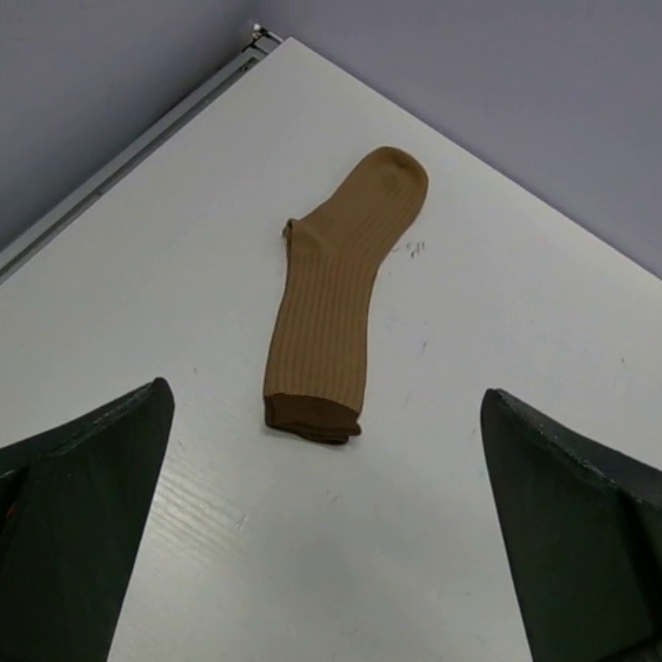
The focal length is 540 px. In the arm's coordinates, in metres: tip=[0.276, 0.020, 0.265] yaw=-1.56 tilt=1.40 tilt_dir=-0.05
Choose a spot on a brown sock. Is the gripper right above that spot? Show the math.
Brown sock: at (338, 247)
Spot straight below the gripper: (212, 535)
Gap right in the image ≈ 0.077 m
Gap up in the image ≈ 0.247 m
Image right, in the arm's axes = (cos(yaw), sin(yaw)) = (cos(-1.56), sin(-1.56)) = (0.011, -1.000)
Image up, in the arm's axes = (-sin(yaw), cos(yaw)) = (1.000, 0.011)
Move = gap right × image right + gap up × image up = 0.077 × (0.011, -1.000) + 0.247 × (1.000, 0.011) = (0.248, -0.074) m
New position = tip + move = (0.276, 0.020) + (0.248, -0.074) = (0.524, -0.054) m
Distance to move = √(0.248² + (-0.074)²) = 0.259 m
Lined up (within 0.02 m)? 0.259 ≥ 0.02, so no
